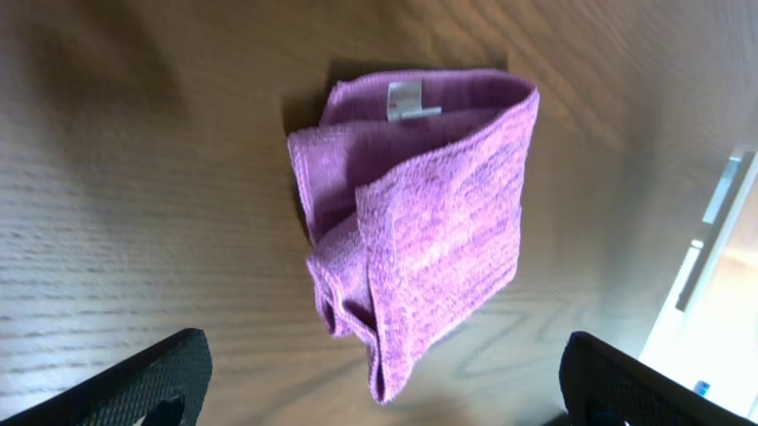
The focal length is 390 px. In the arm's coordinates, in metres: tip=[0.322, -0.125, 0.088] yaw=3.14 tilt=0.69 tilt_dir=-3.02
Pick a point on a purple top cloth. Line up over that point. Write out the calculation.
Purple top cloth: at (411, 182)
Where the gripper would land: (233, 223)
Error right in the image ≈ 0.061 m
Error up in the image ≈ 0.019 m
Image right, in the arm's axes = (cos(yaw), sin(yaw)) = (cos(3.14), sin(3.14)) = (-1.000, 0.002)
Image up, in the arm's axes = (-sin(yaw), cos(yaw)) = (-0.002, -1.000)
Move = error right * image right + error up * image up = 0.061 * (-1.000, 0.002) + 0.019 * (-0.002, -1.000) = (-0.061, -0.019) m
New position = tip + move = (0.322, -0.125) + (-0.061, -0.019) = (0.261, -0.144) m
Distance to move = sqrt((-0.061)^2 + (-0.019)^2) = 0.064 m
Already lined up (within 0.02 m)? 0.064 >= 0.02, so no
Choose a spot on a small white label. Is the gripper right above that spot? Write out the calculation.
Small white label: at (404, 92)
Where the gripper would land: (233, 223)
Error right in the image ≈ 0.089 m
Error up in the image ≈ 0.051 m
Image right, in the arm's axes = (cos(yaw), sin(yaw)) = (cos(3.14), sin(3.14)) = (-1.000, 0.002)
Image up, in the arm's axes = (-sin(yaw), cos(yaw)) = (-0.002, -1.000)
Move = error right * image right + error up * image up = 0.089 * (-1.000, 0.002) + 0.051 * (-0.002, -1.000) = (-0.089, -0.051) m
New position = tip + move = (0.322, -0.125) + (-0.089, -0.051) = (0.233, -0.176) m
Distance to move = sqrt((-0.089)^2 + (-0.051)^2) = 0.103 m
Lined up (within 0.02 m)? 0.103 >= 0.02, so no
